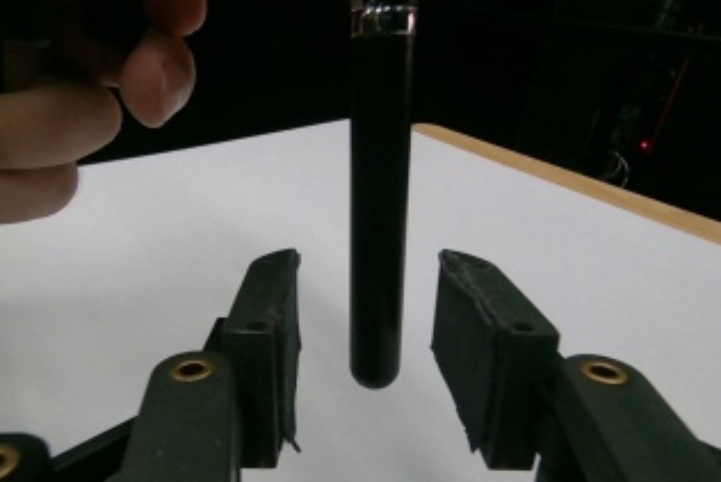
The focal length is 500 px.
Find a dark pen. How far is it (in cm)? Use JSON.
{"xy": [377, 247], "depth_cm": 10.2}
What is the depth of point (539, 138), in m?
1.379
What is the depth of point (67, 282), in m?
0.294
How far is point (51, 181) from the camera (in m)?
0.136
